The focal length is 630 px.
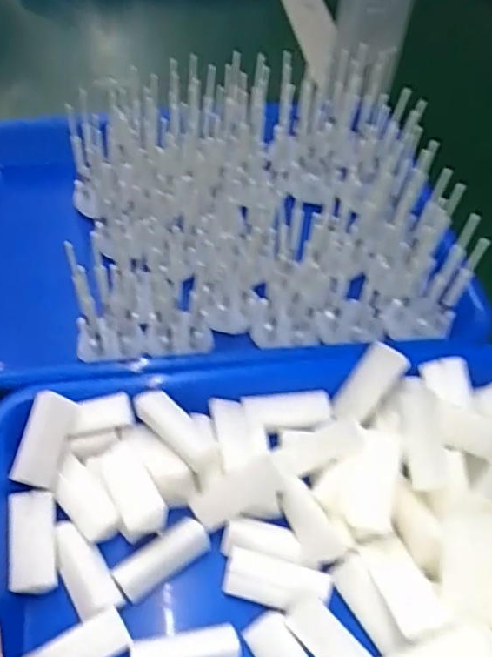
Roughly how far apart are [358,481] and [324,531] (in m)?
0.031

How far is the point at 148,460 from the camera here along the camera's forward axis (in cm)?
29.3

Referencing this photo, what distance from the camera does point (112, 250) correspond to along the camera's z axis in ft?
1.387

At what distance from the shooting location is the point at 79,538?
11.01 inches

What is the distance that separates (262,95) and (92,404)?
0.252 m

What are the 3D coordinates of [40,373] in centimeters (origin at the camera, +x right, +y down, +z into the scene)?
(-11.1, 2.5, 33.1)

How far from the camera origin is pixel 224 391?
1.082 feet

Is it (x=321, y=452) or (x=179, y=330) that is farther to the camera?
(x=179, y=330)

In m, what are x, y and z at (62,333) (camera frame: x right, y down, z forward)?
(-0.108, 0.004, 0.365)

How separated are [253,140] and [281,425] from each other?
0.774 feet

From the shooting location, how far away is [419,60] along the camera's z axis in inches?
38.26

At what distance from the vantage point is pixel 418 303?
1.246ft

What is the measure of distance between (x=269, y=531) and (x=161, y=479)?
0.187ft

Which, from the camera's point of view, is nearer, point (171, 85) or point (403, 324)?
point (403, 324)

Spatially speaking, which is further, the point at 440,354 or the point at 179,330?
the point at 179,330

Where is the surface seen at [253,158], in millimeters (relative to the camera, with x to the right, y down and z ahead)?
(4, -119, 476)

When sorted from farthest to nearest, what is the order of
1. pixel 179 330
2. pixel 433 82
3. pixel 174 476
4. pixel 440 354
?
1. pixel 433 82
2. pixel 179 330
3. pixel 440 354
4. pixel 174 476

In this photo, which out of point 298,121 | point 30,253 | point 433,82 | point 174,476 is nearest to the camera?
point 174,476

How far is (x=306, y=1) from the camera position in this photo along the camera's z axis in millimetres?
672

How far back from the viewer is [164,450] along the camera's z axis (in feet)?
0.991

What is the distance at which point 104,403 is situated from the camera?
0.316 meters

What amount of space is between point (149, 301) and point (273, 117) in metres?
0.198

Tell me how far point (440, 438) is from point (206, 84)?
292mm
